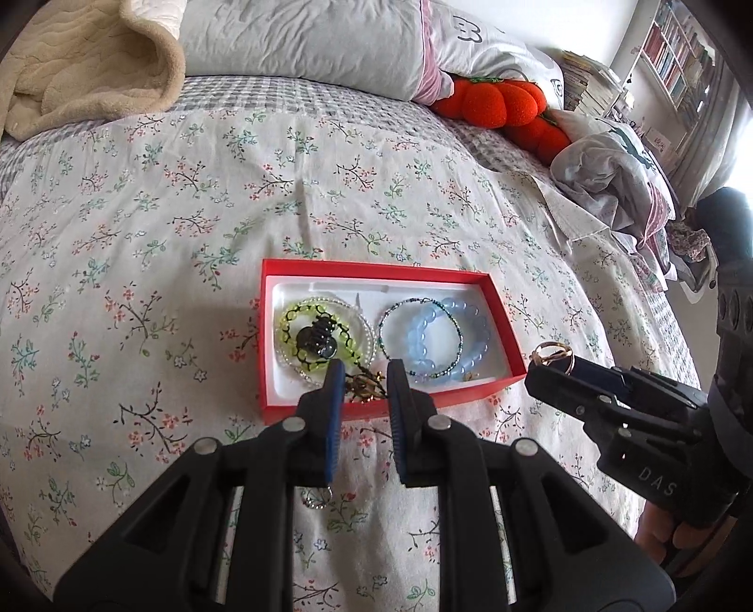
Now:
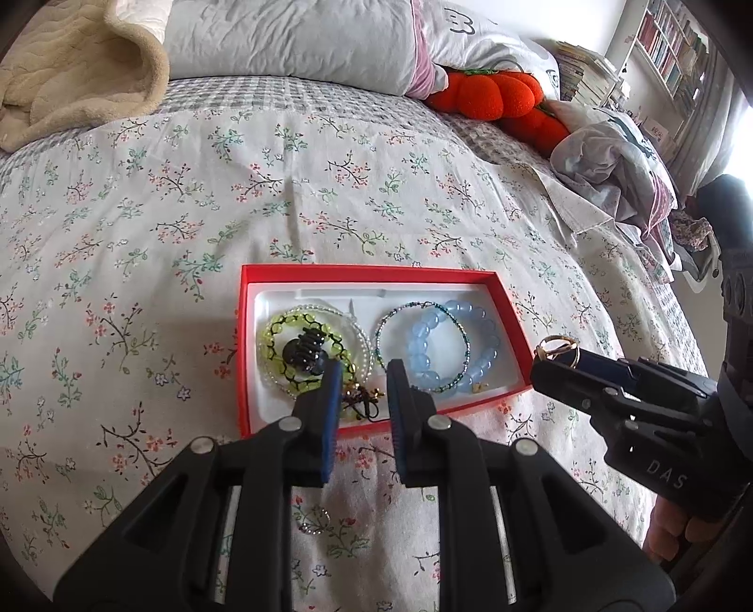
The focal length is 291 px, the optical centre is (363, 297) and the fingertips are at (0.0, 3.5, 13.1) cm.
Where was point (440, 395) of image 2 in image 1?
[435, 381]
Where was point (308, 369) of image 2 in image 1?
[319, 352]
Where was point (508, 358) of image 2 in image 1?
[498, 352]
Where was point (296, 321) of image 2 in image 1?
[309, 311]
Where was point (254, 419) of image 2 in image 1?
[270, 395]
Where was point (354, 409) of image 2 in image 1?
[357, 395]
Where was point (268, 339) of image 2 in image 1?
[284, 324]
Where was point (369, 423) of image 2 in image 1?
[371, 405]
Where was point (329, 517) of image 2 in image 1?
[331, 492]
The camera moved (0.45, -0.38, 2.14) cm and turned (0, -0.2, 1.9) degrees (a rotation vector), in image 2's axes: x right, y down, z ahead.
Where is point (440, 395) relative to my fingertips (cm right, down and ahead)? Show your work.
In image 1: (435, 381)
Lens distortion: too large to triangulate
Estimated depth ≈ 15.1 cm
Right of the camera ≈ 4.3 cm
Down from the camera ≈ 5.5 cm
From the fingertips = (right, down, depth) − fingertips = (4.3, 5.5, 15.1) − (0.0, 3.5, 13.1) = (4.3, 2.0, 2.0) cm
Would closing now pinch that exact spot? no
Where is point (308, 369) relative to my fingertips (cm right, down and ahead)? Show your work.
In image 1: (319, 352)
Lens distortion: small
With the camera's turn undone = (319, 352) rotated by (0, 0.2, -1.9) degrees = (322, 353)
Shift in y = 353 − 369 = -16 px
Pixels from centre = 353 − 297 = 56 px
Depth = (focal length × move down − pixels from centre × move ahead) ÷ shift = (291 × (-0.38) − 56 × 2.14) ÷ (-16) = (-110.58 − 119.84) ÷ (-16) = -230.42 ÷ (-16) = 14.4 cm
Right of the camera ≈ -2.8 cm
Down from the camera ≈ 3.7 cm
From the fingertips = (right, down, depth) − fingertips = (-2.8, 3.7, 14.4) − (0.0, 3.5, 13.1) = (-2.8, 0.2, 1.3) cm
Would closing now pinch that exact spot? maybe
